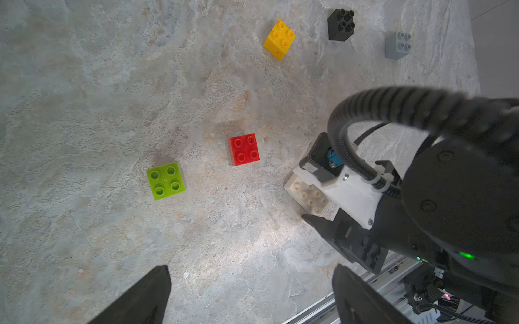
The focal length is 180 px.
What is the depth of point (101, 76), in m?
0.199
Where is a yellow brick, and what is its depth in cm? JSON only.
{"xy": [282, 36], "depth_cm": 24.3}
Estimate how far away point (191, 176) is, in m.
0.228
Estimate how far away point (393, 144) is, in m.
0.332
